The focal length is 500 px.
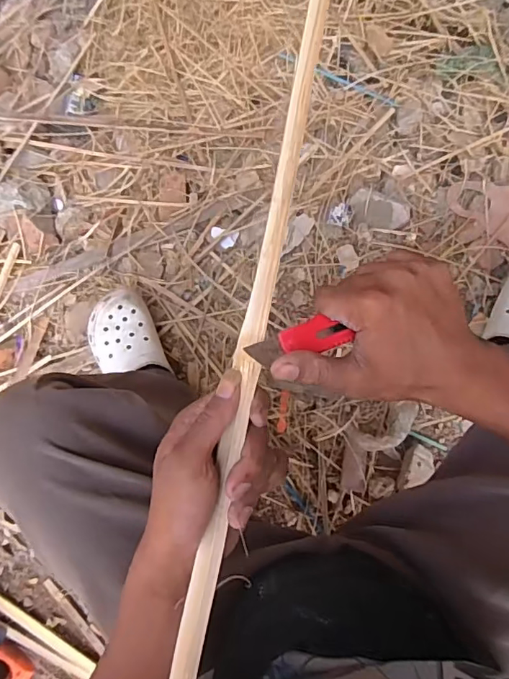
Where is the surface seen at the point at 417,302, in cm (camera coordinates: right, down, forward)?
(10.0, -2.3, 30.4)

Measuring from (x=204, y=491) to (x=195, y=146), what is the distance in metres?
0.74

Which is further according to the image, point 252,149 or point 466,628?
point 252,149

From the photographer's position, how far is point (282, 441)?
844mm

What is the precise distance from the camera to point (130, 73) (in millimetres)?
897

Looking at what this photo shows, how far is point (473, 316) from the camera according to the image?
841mm

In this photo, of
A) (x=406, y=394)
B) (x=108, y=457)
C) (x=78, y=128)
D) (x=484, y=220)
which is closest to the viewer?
(x=406, y=394)

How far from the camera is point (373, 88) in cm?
87.9

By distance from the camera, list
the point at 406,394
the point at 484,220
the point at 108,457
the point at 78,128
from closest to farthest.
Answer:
the point at 406,394
the point at 108,457
the point at 484,220
the point at 78,128

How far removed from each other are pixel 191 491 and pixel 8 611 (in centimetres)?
74.8

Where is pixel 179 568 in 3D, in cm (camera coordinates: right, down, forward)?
(-4.7, 14.3, 31.7)

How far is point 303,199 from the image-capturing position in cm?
89.4

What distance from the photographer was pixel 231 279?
0.88 metres

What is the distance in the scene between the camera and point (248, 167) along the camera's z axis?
89.3cm

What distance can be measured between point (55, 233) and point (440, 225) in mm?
672

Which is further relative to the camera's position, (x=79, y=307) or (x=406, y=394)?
(x=79, y=307)

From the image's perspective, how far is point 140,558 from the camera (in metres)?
0.32

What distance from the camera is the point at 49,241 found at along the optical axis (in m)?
0.86

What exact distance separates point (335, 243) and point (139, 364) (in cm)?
40.1

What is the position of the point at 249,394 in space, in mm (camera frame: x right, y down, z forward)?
(-3, 34, 314)

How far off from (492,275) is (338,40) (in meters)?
0.50

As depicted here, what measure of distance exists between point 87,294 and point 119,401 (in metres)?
0.46
